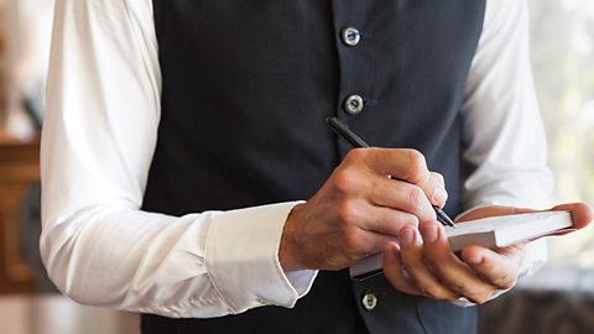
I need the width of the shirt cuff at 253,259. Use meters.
0.068 meters.
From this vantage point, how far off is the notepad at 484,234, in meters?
0.471 meters.
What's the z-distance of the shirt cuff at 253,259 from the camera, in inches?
21.8 inches.
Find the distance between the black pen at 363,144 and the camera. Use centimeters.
55.1 centimeters.
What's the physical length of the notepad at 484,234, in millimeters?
134 millimeters.
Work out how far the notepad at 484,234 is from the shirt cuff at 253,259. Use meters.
0.162 meters.
